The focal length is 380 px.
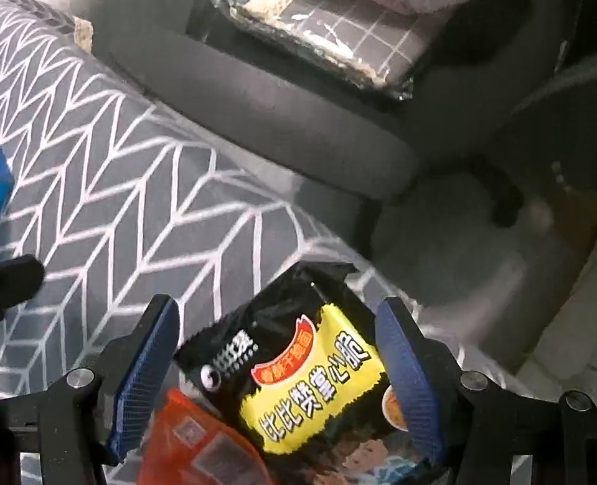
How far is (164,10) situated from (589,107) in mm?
936

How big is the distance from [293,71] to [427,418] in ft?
1.216

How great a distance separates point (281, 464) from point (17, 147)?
0.239 meters

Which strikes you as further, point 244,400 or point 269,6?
point 269,6

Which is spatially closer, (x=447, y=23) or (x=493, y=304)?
(x=447, y=23)

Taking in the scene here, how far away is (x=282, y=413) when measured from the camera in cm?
13.0

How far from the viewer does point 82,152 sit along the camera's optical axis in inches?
7.22

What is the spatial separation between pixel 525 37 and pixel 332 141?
31.6cm

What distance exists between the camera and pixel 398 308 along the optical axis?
10.7 centimetres

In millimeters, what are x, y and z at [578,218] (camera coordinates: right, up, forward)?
(616, 36, 681)

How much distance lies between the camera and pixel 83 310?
17.6 centimetres

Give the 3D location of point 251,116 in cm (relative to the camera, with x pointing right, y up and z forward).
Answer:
(-2.9, 7.7, 22.8)

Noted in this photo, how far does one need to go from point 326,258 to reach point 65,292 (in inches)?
5.54

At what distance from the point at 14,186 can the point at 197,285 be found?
0.489ft

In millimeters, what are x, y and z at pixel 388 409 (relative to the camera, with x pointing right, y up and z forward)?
(31, -56, 119)

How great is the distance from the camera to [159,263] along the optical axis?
6.62 inches

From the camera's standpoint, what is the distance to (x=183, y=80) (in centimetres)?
23.4

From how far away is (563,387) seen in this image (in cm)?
66.6

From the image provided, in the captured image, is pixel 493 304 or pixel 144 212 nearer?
pixel 144 212

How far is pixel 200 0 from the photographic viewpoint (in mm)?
823

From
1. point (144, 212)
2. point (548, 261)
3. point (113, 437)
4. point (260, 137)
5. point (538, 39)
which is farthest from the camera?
point (548, 261)

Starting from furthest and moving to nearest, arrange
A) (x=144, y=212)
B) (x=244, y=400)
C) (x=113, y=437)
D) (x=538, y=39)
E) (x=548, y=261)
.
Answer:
(x=548, y=261)
(x=538, y=39)
(x=144, y=212)
(x=244, y=400)
(x=113, y=437)

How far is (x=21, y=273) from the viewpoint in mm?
90
